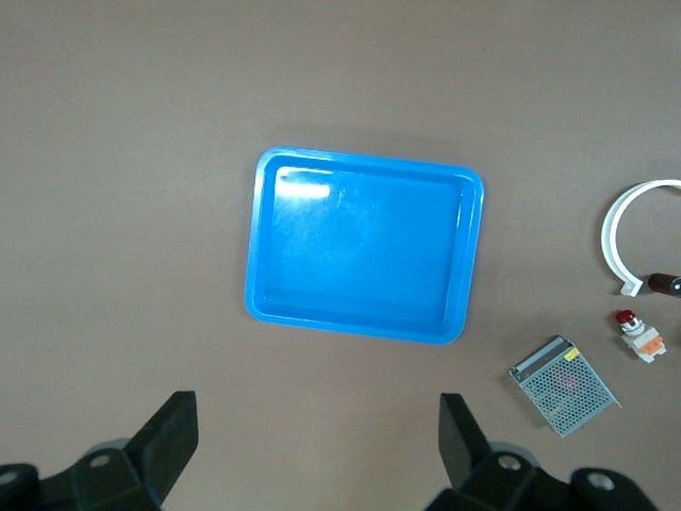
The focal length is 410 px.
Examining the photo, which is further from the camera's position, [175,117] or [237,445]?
[237,445]

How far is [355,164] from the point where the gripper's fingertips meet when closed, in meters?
0.484

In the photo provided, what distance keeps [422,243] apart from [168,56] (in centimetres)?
48.0

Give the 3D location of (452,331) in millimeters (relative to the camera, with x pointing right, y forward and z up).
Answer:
(163, 618, -107)

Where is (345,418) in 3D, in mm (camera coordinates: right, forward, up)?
(2, 671, -259)

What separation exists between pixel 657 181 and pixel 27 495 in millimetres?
746

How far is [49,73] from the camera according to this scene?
24.87 inches

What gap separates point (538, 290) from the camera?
2.087 ft

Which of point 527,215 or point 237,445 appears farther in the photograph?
point 237,445

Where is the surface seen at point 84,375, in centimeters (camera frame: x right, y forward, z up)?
(-43.3, 68.3, -19.2)

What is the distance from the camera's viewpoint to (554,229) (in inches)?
24.61

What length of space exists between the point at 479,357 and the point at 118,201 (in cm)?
62.2

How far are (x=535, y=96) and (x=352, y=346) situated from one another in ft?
1.537

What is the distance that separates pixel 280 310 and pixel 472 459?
546 mm

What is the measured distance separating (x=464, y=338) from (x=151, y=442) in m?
0.591

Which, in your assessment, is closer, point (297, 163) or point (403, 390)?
point (297, 163)

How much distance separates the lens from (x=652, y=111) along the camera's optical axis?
23.61 inches

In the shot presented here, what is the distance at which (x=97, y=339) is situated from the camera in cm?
67.5

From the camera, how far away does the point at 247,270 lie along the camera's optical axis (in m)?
0.624

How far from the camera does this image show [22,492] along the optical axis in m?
0.094

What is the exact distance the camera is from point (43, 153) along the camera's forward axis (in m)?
0.646

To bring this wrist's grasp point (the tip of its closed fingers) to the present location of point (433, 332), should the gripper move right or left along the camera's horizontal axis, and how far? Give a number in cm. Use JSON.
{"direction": "right", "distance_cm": 14.7}

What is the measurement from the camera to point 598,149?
60.9cm

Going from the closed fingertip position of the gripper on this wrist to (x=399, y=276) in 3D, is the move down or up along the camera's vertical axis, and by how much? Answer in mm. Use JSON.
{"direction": "up", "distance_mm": 37}

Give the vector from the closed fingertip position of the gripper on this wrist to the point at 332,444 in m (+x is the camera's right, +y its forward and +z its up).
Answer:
(-0.008, 0.513, -0.241)
